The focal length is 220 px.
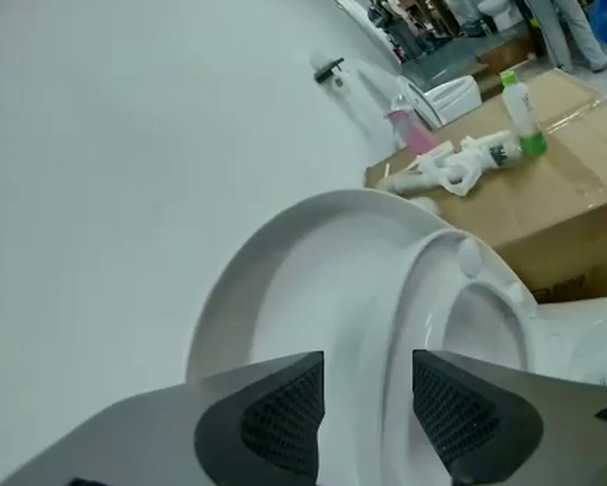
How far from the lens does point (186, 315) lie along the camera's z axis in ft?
1.38

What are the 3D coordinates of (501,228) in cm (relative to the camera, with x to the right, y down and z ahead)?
(37.5, -3.1, 31.0)

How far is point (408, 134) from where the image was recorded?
0.60m

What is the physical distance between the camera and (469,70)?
1.45 metres

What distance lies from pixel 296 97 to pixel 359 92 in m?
0.72

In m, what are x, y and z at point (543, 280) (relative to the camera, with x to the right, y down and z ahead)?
(0.509, 0.085, 0.290)

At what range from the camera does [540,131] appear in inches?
10.65

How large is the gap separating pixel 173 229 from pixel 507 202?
0.70 metres

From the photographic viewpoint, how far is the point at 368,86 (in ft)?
4.61

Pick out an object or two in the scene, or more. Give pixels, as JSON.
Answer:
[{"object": "raised toilet seat", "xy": [395, 315]}]

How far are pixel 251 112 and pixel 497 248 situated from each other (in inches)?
31.62

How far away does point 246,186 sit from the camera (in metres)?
0.60

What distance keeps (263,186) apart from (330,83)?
857 mm

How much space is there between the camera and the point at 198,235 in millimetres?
489

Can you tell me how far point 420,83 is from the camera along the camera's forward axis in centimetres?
210.5

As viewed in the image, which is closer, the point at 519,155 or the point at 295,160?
the point at 519,155

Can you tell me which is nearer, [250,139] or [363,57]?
[250,139]
